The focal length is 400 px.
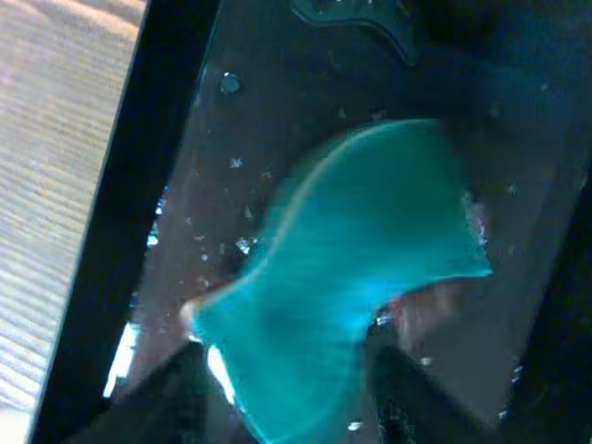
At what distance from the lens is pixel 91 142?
0.18m

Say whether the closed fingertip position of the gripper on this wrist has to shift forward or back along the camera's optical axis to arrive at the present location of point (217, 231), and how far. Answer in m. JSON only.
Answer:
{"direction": "forward", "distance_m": 0.083}

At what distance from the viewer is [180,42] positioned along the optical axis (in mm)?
160

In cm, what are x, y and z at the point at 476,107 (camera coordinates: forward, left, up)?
(16.8, -7.5, 4.8)

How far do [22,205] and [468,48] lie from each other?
21.2 centimetres

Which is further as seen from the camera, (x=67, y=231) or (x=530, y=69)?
(x=67, y=231)

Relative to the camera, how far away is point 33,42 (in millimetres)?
183

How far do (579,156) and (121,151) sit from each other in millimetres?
182

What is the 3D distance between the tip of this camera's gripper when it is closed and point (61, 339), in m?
0.10

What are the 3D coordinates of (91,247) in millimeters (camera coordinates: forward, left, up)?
(146, 75, -9)

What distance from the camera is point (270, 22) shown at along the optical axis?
6.81 inches

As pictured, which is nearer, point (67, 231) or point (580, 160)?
point (580, 160)

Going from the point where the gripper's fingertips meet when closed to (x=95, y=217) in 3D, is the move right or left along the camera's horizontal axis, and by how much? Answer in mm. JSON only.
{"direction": "left", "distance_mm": 70}

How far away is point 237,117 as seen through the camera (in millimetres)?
176

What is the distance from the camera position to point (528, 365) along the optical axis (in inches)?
6.59

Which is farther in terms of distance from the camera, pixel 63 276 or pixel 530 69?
pixel 63 276

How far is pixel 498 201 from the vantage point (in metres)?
0.17

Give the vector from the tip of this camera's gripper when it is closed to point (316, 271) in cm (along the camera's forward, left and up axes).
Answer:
(2.1, -0.8, 1.9)

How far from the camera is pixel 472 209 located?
0.17m

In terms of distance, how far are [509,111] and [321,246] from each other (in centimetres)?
11.0

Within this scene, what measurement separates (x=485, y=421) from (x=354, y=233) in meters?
0.12

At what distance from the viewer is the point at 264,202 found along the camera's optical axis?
176 mm

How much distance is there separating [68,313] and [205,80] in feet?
0.36

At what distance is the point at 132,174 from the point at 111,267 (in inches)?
1.52

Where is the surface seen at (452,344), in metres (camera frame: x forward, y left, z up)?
(0.172, -0.067, -0.053)
